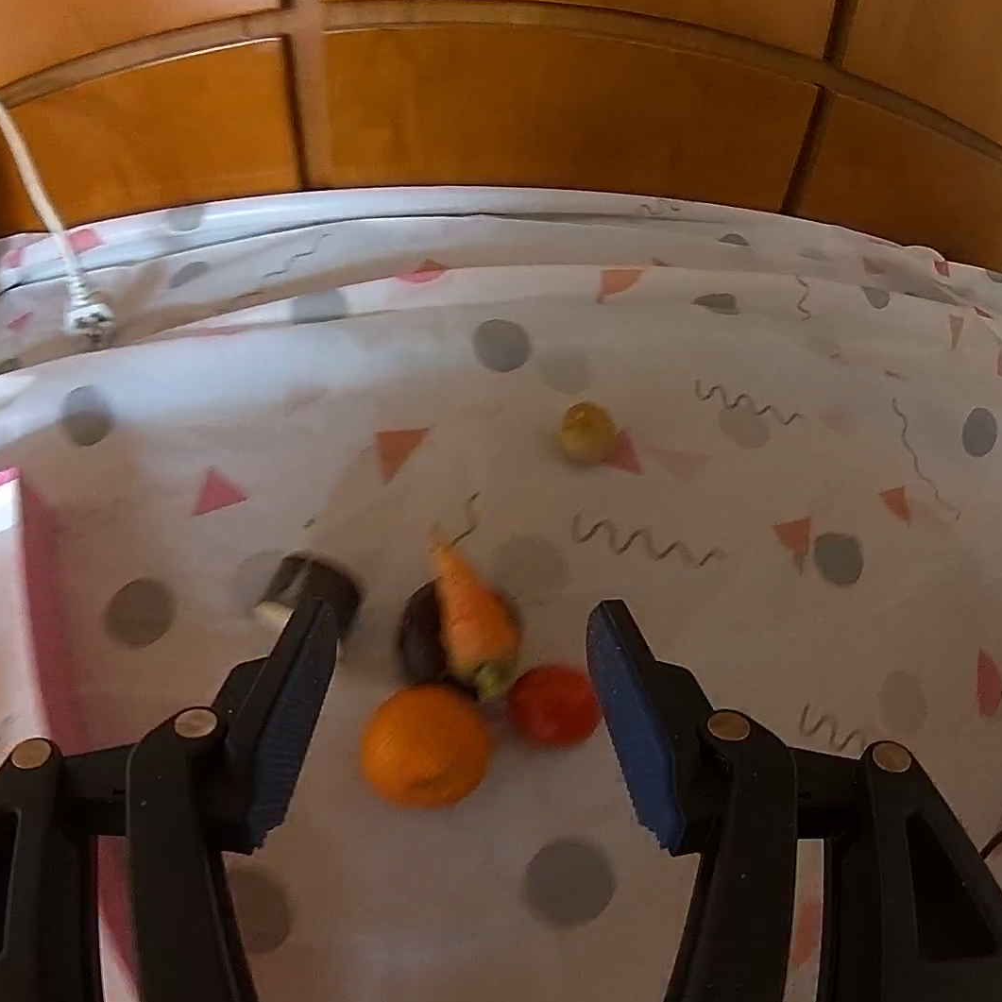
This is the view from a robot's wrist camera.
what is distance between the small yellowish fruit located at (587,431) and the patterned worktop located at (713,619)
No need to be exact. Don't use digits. Ten centimetres
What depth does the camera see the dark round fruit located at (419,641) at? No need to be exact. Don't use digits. Eighteen centimetres
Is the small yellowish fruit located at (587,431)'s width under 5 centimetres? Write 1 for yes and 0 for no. 1
